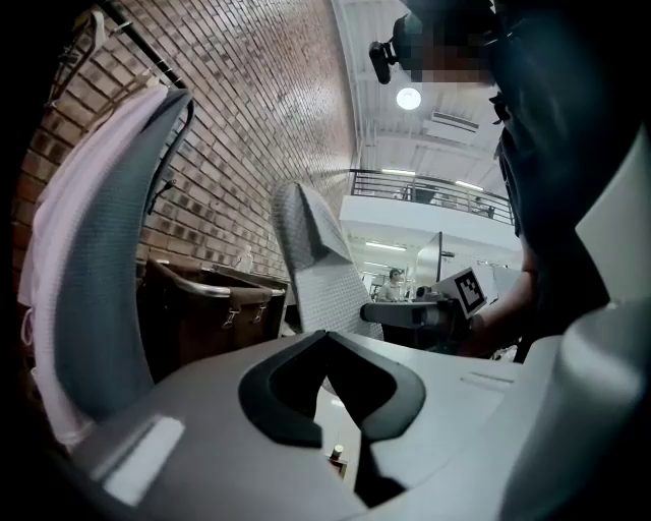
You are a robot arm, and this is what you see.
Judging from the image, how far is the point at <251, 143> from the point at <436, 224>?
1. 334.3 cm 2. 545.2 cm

1. 334.3 cm

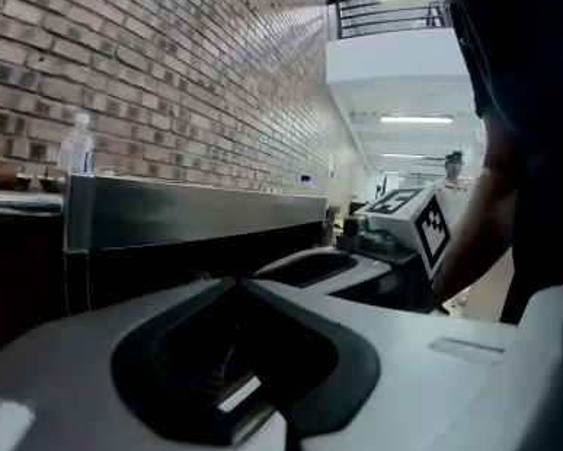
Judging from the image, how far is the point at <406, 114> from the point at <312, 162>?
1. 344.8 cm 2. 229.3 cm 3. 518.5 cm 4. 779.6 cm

2. 229.3 cm

